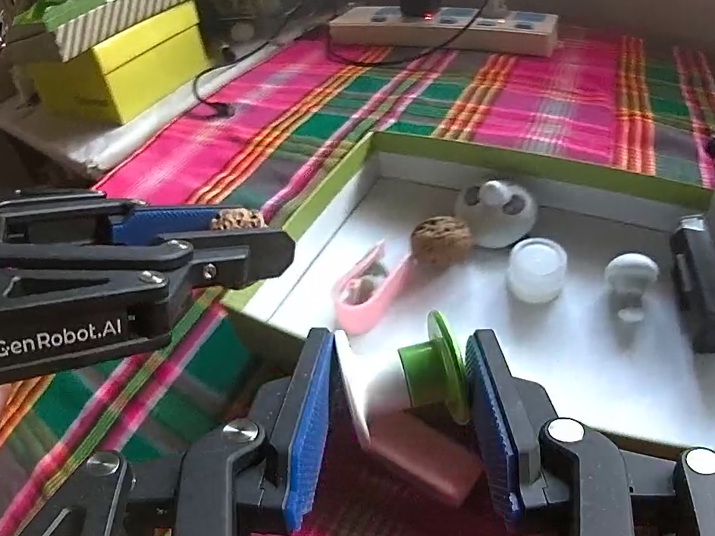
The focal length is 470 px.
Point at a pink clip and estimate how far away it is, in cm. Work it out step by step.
Pixel: (368, 289)
Endpoints: (347, 273), (390, 303)
Size in pixels = √((390 − 347)² + (303 − 273)²) = 52 px
Physical size ≈ 2.4 cm
Distance = focal length × physical size / size in pixels = 470 × 2.4 / 52 = 21.7 cm
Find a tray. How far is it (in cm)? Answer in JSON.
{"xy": [637, 385], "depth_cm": 17.0}
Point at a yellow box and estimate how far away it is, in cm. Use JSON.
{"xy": [136, 67], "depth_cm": 43.2}
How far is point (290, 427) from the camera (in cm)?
8.1
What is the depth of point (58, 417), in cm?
18.4
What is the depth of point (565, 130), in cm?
31.8
